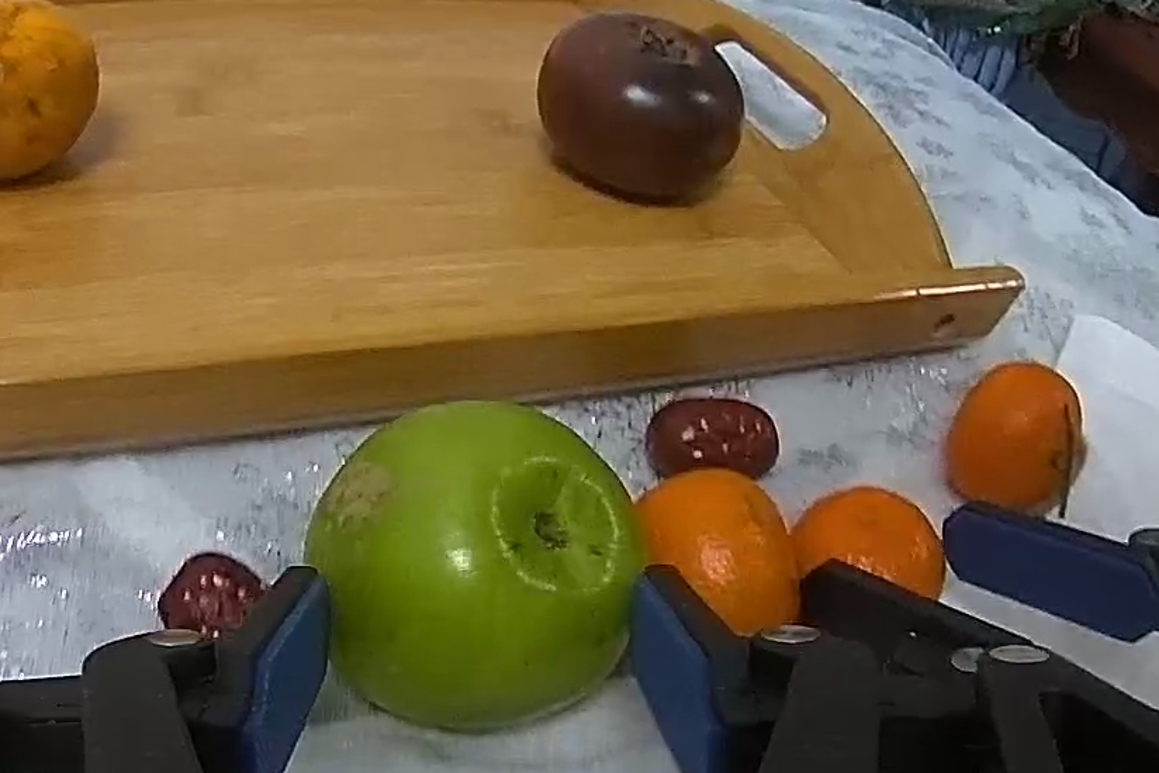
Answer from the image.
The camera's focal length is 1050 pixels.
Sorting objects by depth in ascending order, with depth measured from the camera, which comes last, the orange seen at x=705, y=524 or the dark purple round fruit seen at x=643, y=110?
The dark purple round fruit
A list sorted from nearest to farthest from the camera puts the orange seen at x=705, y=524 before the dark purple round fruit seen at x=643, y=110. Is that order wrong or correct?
Correct
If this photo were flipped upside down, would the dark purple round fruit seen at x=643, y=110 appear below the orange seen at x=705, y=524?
Yes
